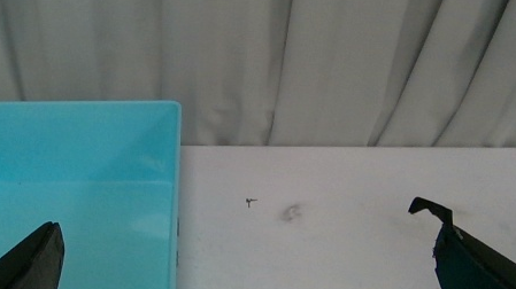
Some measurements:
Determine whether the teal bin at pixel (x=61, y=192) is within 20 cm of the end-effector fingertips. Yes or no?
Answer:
No
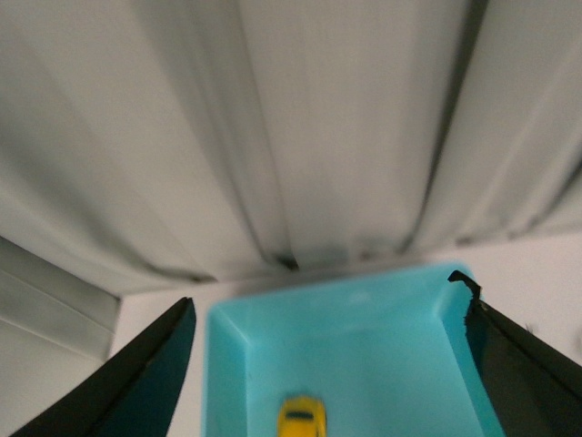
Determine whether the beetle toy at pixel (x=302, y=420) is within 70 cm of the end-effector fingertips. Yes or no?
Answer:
Yes
